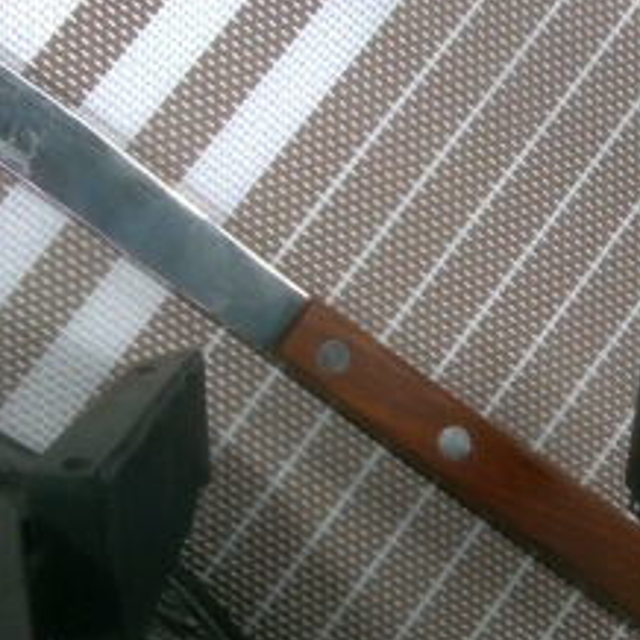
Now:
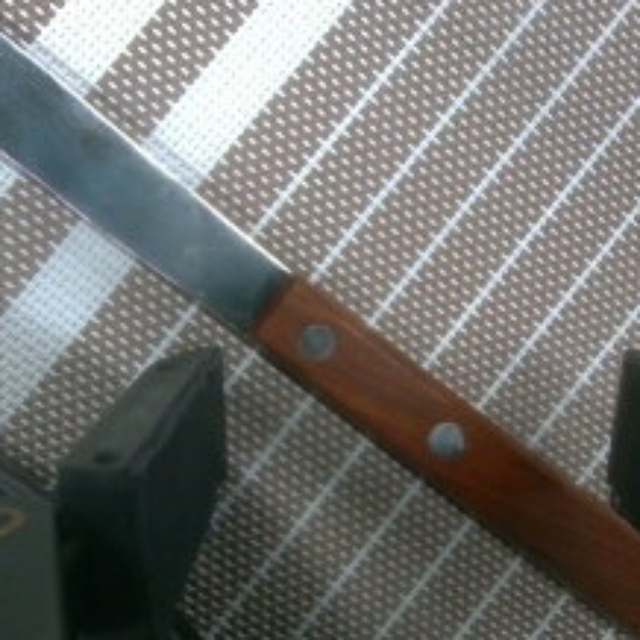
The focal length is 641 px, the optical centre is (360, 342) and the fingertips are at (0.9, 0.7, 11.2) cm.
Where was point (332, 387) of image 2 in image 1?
[348, 398]
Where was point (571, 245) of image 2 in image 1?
[562, 263]
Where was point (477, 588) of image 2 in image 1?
[491, 587]
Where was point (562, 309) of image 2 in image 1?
[557, 322]
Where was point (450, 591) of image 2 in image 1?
[466, 590]
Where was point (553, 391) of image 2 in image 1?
[553, 398]
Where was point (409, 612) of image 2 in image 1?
[428, 611]
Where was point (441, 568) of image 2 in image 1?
[456, 568]
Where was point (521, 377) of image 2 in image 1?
[522, 385]
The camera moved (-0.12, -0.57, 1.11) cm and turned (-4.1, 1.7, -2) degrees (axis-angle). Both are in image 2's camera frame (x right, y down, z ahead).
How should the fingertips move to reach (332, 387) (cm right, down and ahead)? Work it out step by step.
Match in image 1: (348, 398)
Lens distortion: small
With the camera's turn undone = (348, 398) rotated by (4.1, -1.7, 2) degrees = (328, 351)
Parallax in y = 351 - 387 = -36 px
Pixels from centre = 351 - 342 = 9 px
Depth = (focal length * move down - pixels from centre * move ahead) / parallax = (641 * (-0.57) - 9 * 1.11) / (-36) = (-365.37 - 9.99) / (-36) = -375.36 / (-36) = 10.4 cm
Right of the camera = (x - centre x) * depth / focal length = (332 - 360) * 10.4 / 641 = -0.5 cm
Down from the camera = (y - centre y) * depth / focal length = (387 - 342) * 10.4 / 641 = 0.7 cm
From the fingertips = (right, down, depth) - fingertips = (-0.5, 0.7, 10.4) - (0.9, 0.7, 11.2) = (-1.4, 0.0, -0.8) cm
Between the fingers? yes
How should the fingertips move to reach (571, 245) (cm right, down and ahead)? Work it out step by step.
Match in image 1: (562, 263)
Lens distortion: small
With the camera's turn undone = (562, 263) rotated by (4.1, -1.7, 2) degrees = (547, 224)
Parallax in x = 547 - 571 = -24 px
Pixels from centre = 547 - 360 = 187 px
Depth = (focal length * move right - pixels from centre * move ahead) / parallax = (641 * (-0.12) - 187 * 1.11) / (-24) = (-76.92 - 207.57) / (-24) = -284.49 / (-24) = 11.9 cm
Right of the camera = (x - centre x) * depth / focal length = (571 - 360) * 11.9 / 641 = 3.9 cm
Down from the camera = (y - centre y) * depth / focal length = (245 - 342) * 11.9 / 641 = -1.8 cm
From the fingertips = (right, down, depth) - fingertips = (3.9, -1.8, 11.9) - (0.9, 0.7, 11.2) = (3.0, -2.5, 0.7) cm
Between the fingers? no
